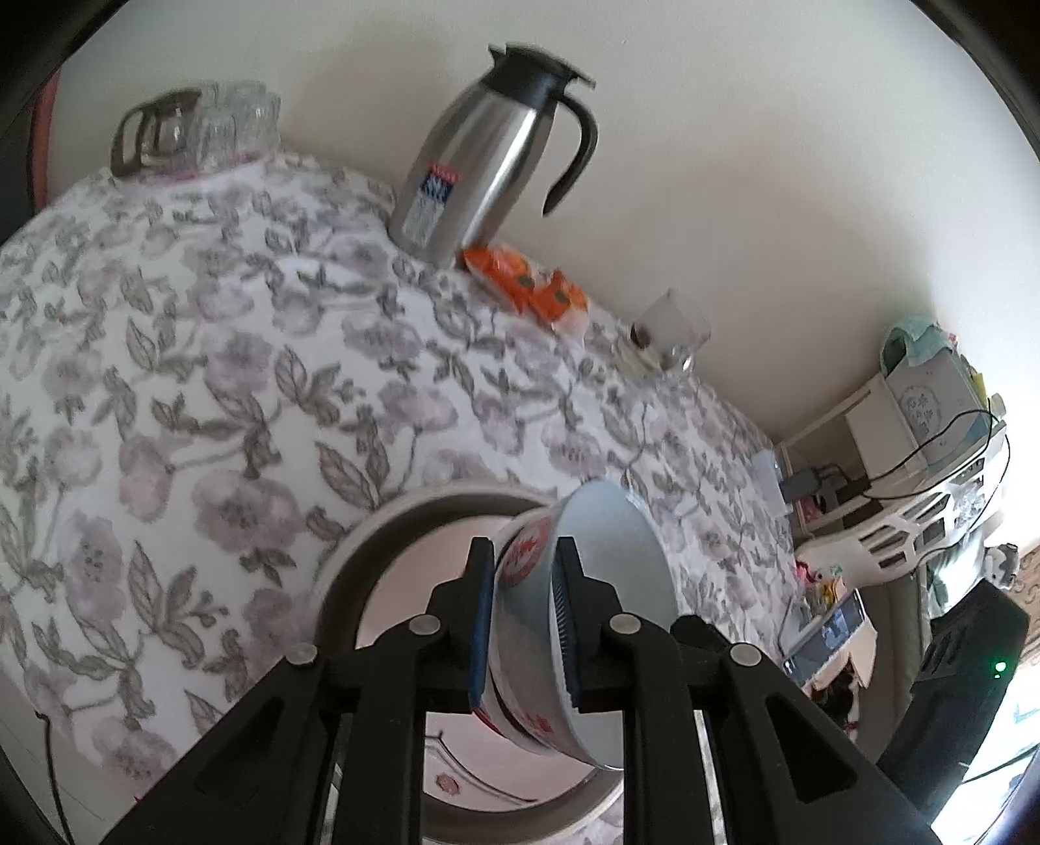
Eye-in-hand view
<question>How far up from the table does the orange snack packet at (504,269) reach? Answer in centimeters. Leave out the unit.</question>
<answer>4.2</answer>
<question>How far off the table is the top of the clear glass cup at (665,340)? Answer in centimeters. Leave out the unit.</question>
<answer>11.2</answer>
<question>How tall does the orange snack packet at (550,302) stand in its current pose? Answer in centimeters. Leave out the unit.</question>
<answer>4.2</answer>
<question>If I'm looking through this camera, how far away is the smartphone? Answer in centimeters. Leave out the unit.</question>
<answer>38.4</answer>
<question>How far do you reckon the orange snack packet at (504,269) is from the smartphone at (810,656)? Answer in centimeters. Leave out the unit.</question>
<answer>64.6</answer>
